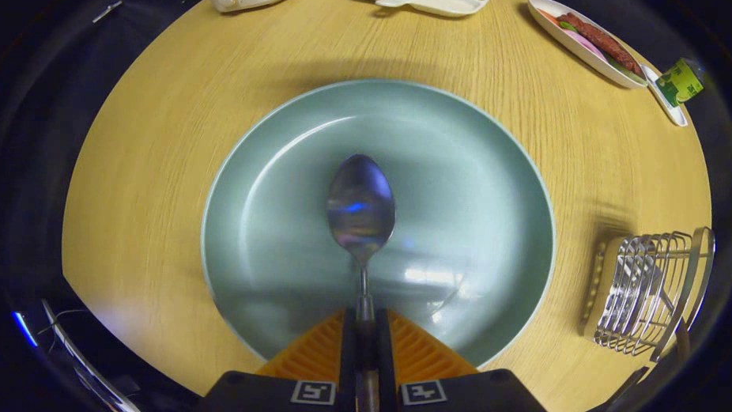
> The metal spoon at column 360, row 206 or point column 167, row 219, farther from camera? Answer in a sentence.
Comparing the metal spoon at column 360, row 206 with point column 167, row 219, the object at greater depth is point column 167, row 219.
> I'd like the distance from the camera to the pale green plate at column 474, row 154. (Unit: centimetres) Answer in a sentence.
By my estimate, the pale green plate at column 474, row 154 is 15.0 centimeters from the camera.
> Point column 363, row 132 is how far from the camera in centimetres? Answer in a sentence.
The camera depth at point column 363, row 132 is 15.7 centimeters.
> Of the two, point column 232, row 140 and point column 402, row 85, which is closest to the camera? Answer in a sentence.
In this photo, of point column 232, row 140 and point column 402, row 85, the one closer to the camera is point column 402, row 85.
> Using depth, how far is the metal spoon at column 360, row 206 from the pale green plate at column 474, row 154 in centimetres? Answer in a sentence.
The pale green plate at column 474, row 154 lies at a distance from the metal spoon at column 360, row 206 of about 8.1 centimeters.
